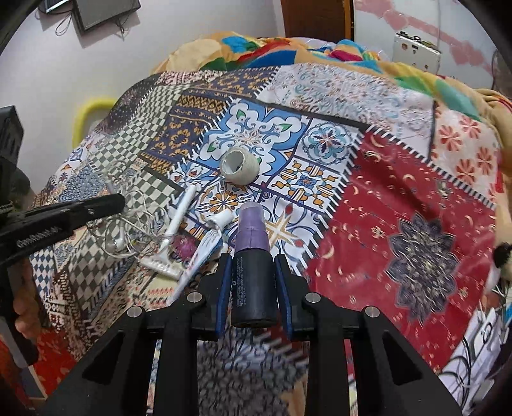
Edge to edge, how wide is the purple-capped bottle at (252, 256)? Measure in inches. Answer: 0.9
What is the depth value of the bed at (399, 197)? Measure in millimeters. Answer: 167
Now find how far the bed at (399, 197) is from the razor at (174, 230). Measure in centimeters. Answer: 24.4
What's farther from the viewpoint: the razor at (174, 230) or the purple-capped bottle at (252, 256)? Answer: razor
